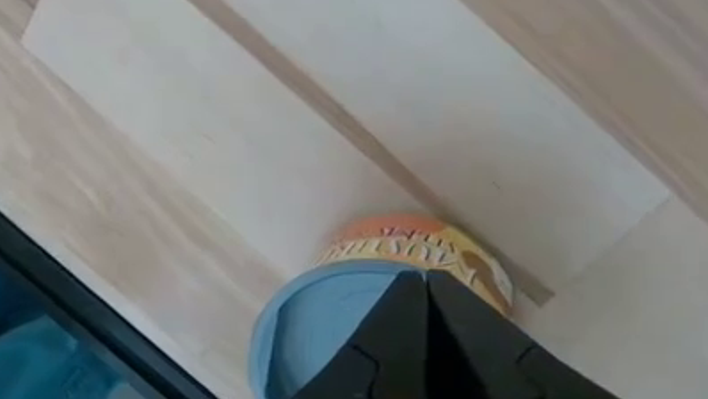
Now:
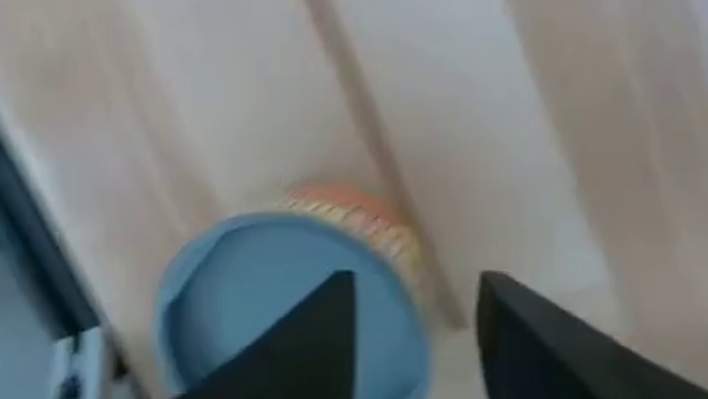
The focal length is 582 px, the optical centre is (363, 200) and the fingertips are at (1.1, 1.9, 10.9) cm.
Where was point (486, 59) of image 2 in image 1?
[451, 44]
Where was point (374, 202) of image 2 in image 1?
[411, 219]
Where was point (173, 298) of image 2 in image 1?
[269, 363]
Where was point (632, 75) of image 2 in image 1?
out of view
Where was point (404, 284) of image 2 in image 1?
[459, 279]
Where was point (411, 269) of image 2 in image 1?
[464, 263]
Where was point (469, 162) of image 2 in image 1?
[479, 145]
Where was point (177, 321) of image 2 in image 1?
[275, 379]
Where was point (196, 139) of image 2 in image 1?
[238, 228]
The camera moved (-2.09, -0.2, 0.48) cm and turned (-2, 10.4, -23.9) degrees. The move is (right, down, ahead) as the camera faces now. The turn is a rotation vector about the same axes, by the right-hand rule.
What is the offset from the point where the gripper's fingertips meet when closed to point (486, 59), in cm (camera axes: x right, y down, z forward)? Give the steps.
Same point in image 1: (451, 44)
Lens distortion: small
Corrected for the turn = (451, 44) rotated by (2, -10.4, 23.9) degrees = (407, 53)
Parallax in x = 407 - 486 = -79 px
Pixels from centre = 407 - 363 = 44 px
Depth = (focal length · move right - pixels from centre · move ahead) / parallax = (582 · (-2.09) - 44 · 0.48) / (-79) = (-1216.38 - 21.12) / (-79) = -1237.5 / (-79) = 15.7 cm
Right of the camera = (x - centre x) · depth / focal length = (486 - 363) · 15.7 / 582 = 3.3 cm
Down from the camera = (y - centre y) · depth / focal length = (59 - 200) · 15.7 / 582 = -3.8 cm
From the fingertips = (right, down, depth) - fingertips = (3.3, -3.8, 15.7) - (1.1, 1.9, 10.9) = (2.2, -5.7, 4.8) cm
Between the fingers? no
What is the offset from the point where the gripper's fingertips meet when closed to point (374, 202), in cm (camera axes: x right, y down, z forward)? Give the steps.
Same point in image 1: (411, 219)
Lens distortion: small
Corrected for the turn = (411, 219) rotated by (2, -10.4, 23.9) degrees = (300, 195)
Parallax in x = 300 - 374 = -74 px
Pixels from centre = 300 - 363 = -63 px
Depth = (focal length · move right - pixels from centre · move ahead) / parallax = (582 · (-2.09) - (-63) · 0.48) / (-74) = (-1216.38 - (-30.24)) / (-74) = -1186.14 / (-74) = 16.0 cm
Right of the camera = (x - centre x) · depth / focal length = (374 - 363) · 16.0 / 582 = 0.3 cm
Down from the camera = (y - centre y) · depth / focal length = (202 - 200) · 16.0 / 582 = 0.1 cm
From the fingertips = (right, down, depth) - fingertips = (0.3, 0.1, 16.0) - (1.1, 1.9, 10.9) = (-0.8, -1.8, 5.1) cm
Between the fingers? no
